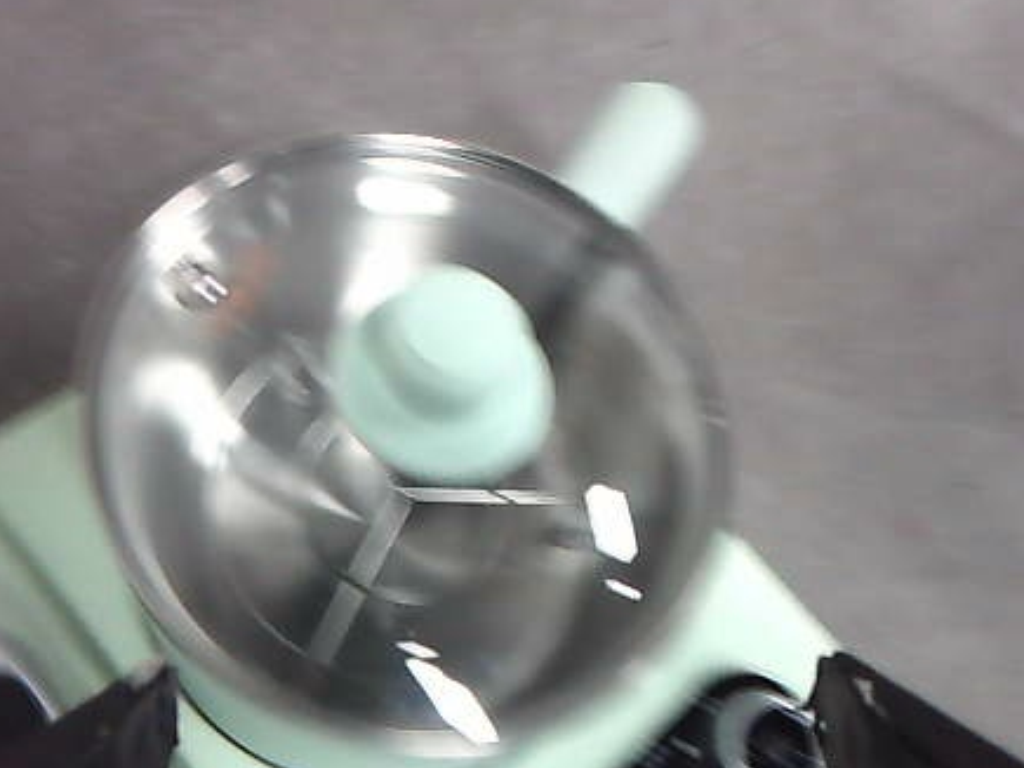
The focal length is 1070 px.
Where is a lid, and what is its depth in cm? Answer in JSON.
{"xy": [413, 437], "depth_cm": 23.1}
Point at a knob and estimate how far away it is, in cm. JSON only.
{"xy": [439, 368], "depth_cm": 21.9}
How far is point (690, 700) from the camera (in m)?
0.333
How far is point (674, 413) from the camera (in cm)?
28.3
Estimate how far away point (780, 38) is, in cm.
54.7
